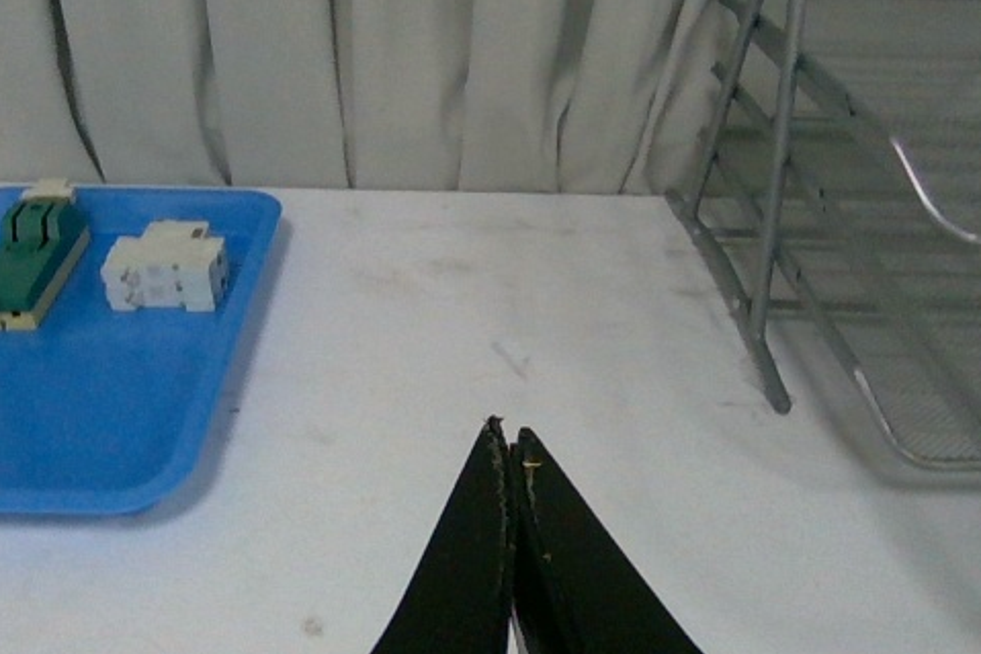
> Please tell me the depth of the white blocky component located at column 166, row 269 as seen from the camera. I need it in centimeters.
The white blocky component located at column 166, row 269 sits about 55.2 centimeters away.
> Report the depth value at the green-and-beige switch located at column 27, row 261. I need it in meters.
Looks like 0.568 meters.
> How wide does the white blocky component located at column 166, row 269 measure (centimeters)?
That'd be about 8.1 centimeters.
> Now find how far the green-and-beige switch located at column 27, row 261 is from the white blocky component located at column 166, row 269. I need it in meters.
Around 0.104 meters, point to point.
